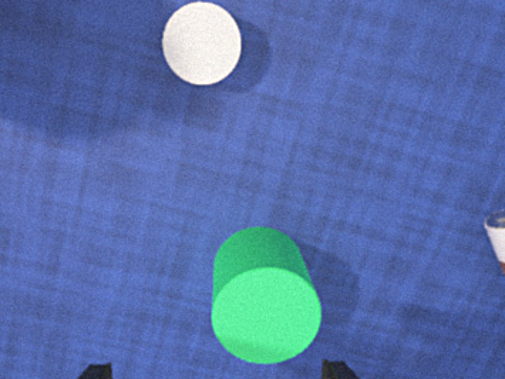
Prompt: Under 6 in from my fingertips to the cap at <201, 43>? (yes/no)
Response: Yes.

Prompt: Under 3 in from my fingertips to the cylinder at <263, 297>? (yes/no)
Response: Yes.

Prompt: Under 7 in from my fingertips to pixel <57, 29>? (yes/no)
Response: Yes.

